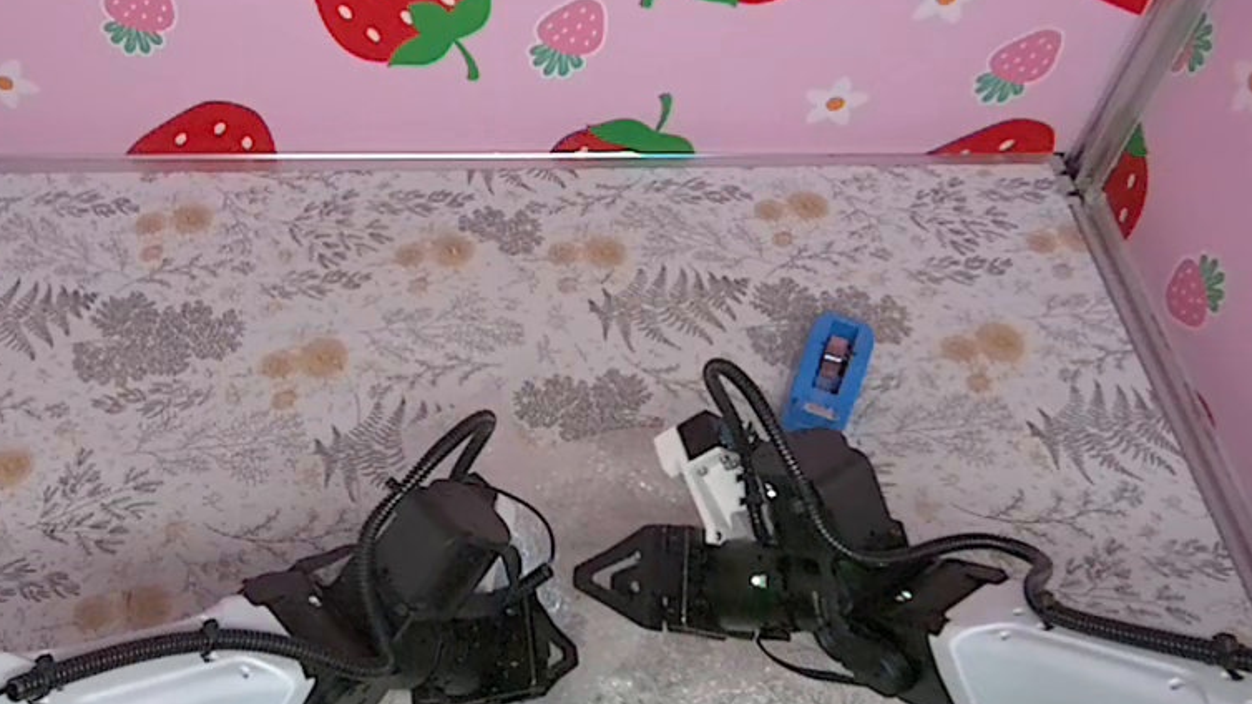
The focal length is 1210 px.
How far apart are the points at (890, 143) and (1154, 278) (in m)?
0.282
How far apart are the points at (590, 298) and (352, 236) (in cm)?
23.9
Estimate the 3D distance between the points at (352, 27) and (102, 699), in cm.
77.1
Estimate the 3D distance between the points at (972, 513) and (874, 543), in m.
0.341
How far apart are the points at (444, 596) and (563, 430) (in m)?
0.377
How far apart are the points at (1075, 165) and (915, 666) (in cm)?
80.6
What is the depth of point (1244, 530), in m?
1.032
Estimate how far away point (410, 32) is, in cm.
115.9
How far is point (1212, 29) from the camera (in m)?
1.097
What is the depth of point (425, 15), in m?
1.151
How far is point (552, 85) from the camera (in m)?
1.204
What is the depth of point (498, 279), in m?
1.149
